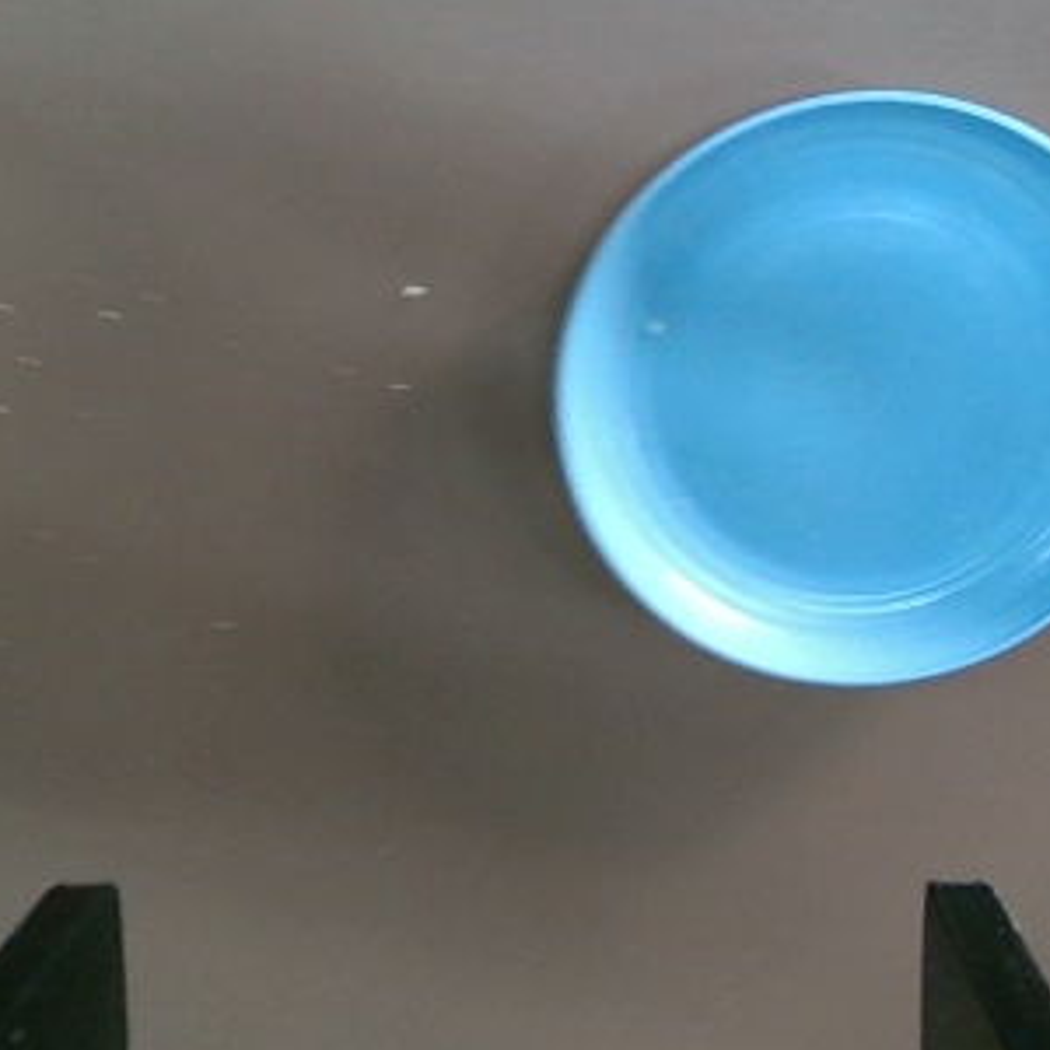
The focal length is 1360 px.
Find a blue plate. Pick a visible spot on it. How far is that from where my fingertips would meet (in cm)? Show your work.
Where the fingertips would meet: at (528, 913), depth ≈ 16.4 cm
Blue plate: at (869, 365), depth ≈ 44.7 cm
Ahead = object depth − fingertip depth = 44.7 − 16.4 = 28.3 cm
Right of the fingertips ≈ 9.4 cm
Down from the fingertips ≈ -7.4 cm
Total distance = √(ahead² + right² + down²) = √(28.3² + 9.4² + (-7.4)²) = 30.7 cm
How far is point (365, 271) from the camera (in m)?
0.45
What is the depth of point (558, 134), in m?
0.43
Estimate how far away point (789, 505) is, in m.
0.46
